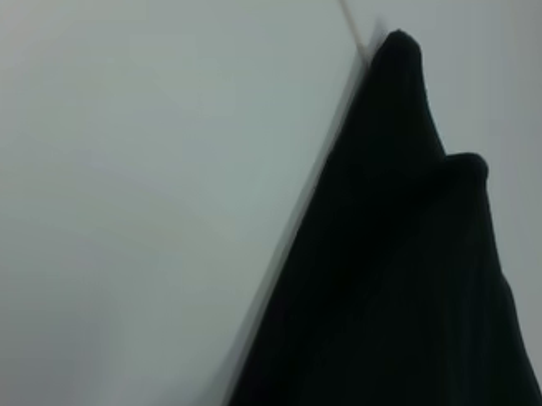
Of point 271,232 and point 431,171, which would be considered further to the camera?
point 431,171

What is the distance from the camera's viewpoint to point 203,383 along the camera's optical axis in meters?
0.213

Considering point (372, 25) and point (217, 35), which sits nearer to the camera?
point (217, 35)

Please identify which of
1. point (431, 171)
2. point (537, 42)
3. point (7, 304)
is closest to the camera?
point (7, 304)

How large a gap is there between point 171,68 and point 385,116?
111 millimetres

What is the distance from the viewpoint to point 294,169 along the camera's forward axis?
0.274 metres

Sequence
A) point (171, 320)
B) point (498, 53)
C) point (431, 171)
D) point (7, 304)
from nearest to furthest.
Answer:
point (7, 304)
point (171, 320)
point (431, 171)
point (498, 53)

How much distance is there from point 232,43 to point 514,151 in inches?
10.42

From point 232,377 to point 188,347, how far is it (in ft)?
0.062

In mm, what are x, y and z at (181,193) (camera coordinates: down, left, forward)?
(-2, 19, 219)

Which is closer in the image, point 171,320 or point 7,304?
point 7,304

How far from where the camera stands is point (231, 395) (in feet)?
0.732

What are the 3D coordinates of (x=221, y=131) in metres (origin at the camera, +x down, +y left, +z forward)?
(-0.017, 0.012, 0.241)

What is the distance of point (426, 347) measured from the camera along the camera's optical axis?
0.269 metres

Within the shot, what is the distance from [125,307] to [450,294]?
4.74 inches

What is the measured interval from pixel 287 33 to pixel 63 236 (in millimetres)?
125

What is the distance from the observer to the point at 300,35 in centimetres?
29.3

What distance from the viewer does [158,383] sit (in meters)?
0.198

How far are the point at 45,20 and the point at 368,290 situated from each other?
119 millimetres

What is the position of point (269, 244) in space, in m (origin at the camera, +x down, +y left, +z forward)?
(0.010, 0.000, 0.253)

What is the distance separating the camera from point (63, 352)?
17.4cm

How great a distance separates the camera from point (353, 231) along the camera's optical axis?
28.3 centimetres

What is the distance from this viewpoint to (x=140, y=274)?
19.9 centimetres
